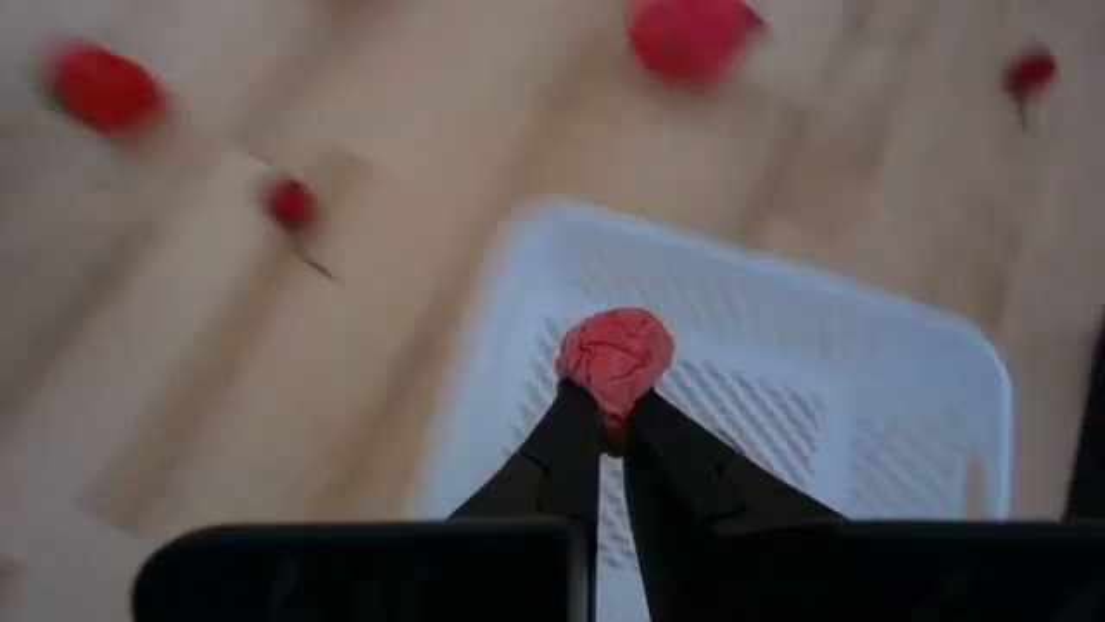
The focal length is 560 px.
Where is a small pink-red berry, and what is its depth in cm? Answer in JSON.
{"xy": [615, 360], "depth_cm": 10.3}
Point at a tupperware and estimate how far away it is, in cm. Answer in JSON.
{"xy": [829, 406], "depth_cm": 27.9}
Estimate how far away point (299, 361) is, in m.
0.26
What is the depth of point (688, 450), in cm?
7.6
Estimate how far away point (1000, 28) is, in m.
0.35
